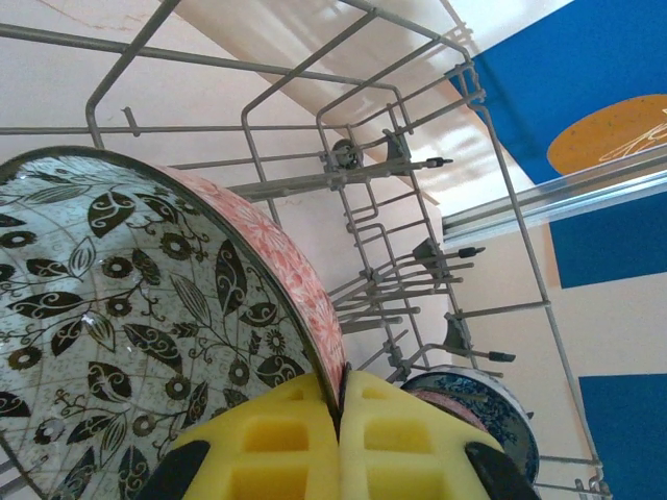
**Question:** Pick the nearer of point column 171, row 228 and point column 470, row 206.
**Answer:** Should be point column 171, row 228.

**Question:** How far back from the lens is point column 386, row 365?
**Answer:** Looks like 0.375 m.

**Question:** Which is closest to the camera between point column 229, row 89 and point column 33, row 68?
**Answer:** Point column 33, row 68, by the look of it.

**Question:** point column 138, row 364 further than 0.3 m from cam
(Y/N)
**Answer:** N

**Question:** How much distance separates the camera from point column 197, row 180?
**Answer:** Around 0.092 m.

